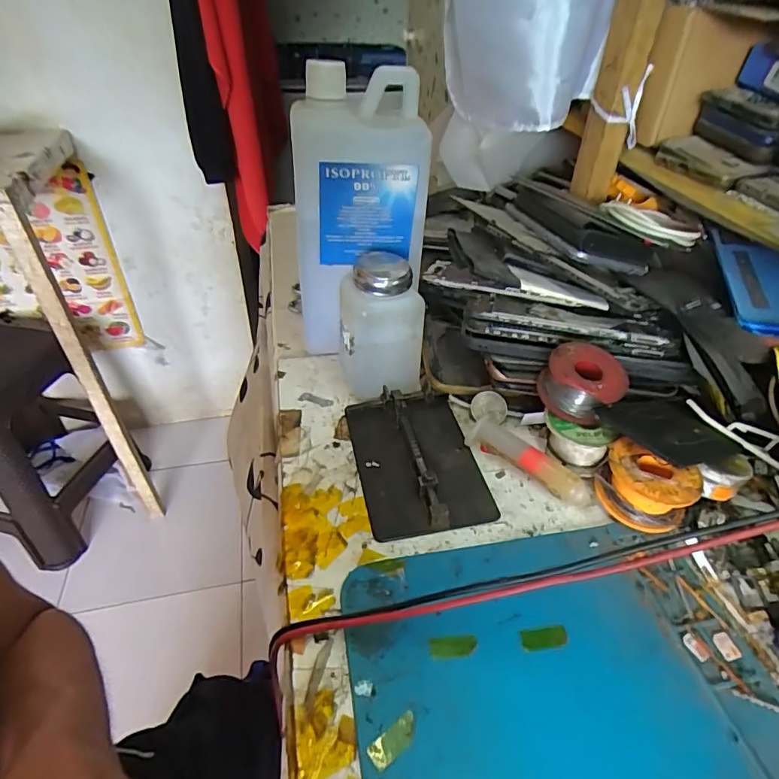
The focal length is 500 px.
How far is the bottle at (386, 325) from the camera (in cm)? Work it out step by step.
Opposite edges: (379, 250), (379, 397)
Physical span ≈ 10.9 cm
Span in pixels = 397 - 250 = 147 px
Distance from the camera = focal length * physical span / span in pixels = 500 * 10.9 / 147 = 37.1 cm
